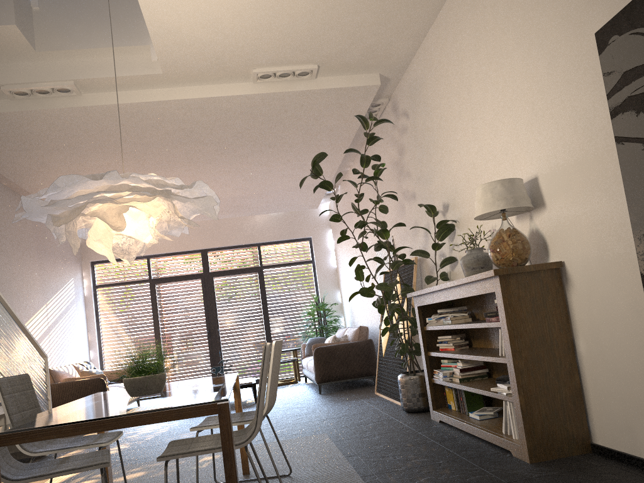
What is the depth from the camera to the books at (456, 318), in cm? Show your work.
Edge pixels: (444, 318), (470, 317)
Real span across the line of sight ≈ 21.5 cm
Span in the image = √((470 - 444)² + (318 - 317)²) = 26 px
Focal length ≈ 560 px
Distance from the camera = focal length · real span / span in the image = 560 · 21.5 / 26 = 463.1 cm
